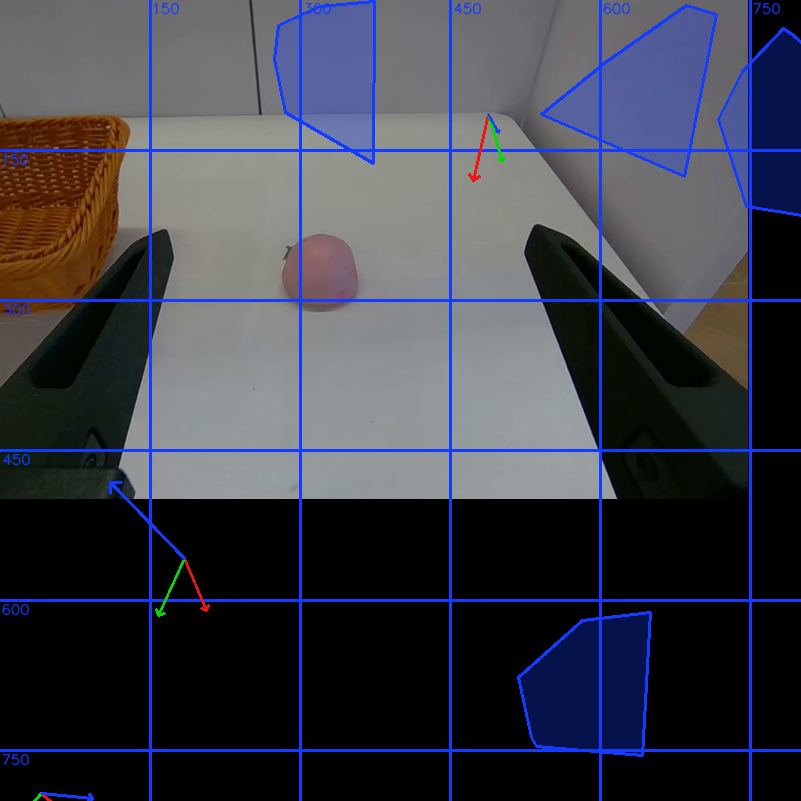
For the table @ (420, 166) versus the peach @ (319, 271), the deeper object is the table.
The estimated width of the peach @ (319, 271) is 2.3 in.
